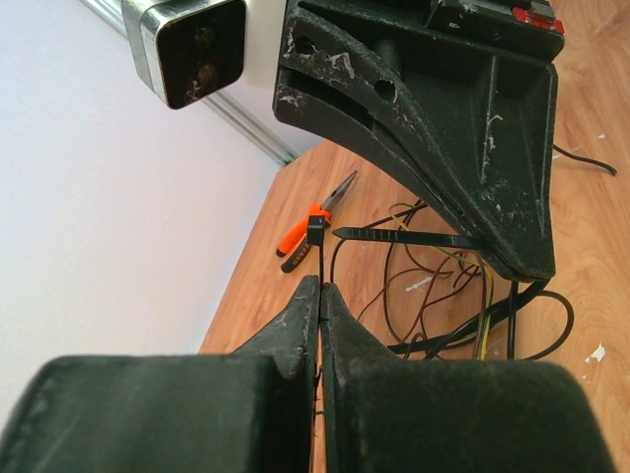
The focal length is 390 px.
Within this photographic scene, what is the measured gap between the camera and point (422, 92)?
0.142m

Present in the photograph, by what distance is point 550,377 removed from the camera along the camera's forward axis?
0.033 meters

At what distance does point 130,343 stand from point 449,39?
1.879ft

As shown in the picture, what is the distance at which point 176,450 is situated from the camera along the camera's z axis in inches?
1.17

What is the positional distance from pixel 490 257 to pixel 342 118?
0.075m

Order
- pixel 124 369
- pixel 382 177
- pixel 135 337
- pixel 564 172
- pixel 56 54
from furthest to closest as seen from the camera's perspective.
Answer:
pixel 56 54, pixel 135 337, pixel 382 177, pixel 564 172, pixel 124 369

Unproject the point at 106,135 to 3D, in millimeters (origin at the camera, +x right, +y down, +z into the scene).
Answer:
(-339, -164, 634)

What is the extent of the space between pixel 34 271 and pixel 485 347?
21.61 inches

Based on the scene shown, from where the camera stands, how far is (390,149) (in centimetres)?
14.6

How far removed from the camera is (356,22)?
0.435 feet

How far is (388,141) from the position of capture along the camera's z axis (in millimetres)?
146

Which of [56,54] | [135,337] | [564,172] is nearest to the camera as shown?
[564,172]

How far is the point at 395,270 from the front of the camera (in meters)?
0.361

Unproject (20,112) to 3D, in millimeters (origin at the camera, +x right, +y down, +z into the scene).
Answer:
(-425, -180, 562)

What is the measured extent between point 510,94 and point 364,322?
24.6 centimetres

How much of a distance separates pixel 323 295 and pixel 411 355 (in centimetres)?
19.2

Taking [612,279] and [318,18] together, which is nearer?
[318,18]

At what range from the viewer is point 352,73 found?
134mm

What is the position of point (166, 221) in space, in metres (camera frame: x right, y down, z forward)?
(-0.248, -0.025, 0.654)

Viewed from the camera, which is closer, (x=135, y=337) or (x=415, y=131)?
(x=415, y=131)

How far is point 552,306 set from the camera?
0.231m

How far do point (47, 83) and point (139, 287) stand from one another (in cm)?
34.6
